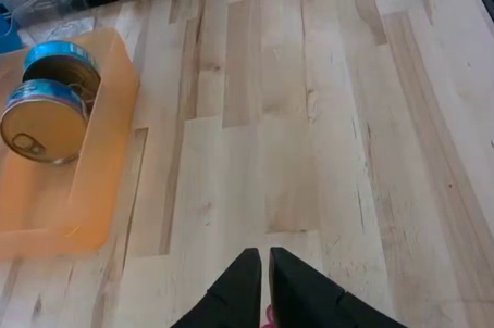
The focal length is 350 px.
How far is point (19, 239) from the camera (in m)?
0.297
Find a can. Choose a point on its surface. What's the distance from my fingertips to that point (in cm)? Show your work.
Where the fingertips would meet: at (265, 260), depth: about 11.0 cm
Can: at (45, 115), depth: about 35.6 cm
Forward = object depth - fingertip depth = 35.6 - 11.0 = 24.6 cm
Right of the fingertips: about -20.1 cm
Down from the fingertips: about -10.4 cm
Straight-line distance = sqrt(forward^2 + right^2 + down^2) = sqrt(24.6^2 + (-20.1)^2 + (-10.4)^2) = 33.4 cm
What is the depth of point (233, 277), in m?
0.082
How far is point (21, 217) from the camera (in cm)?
38.2
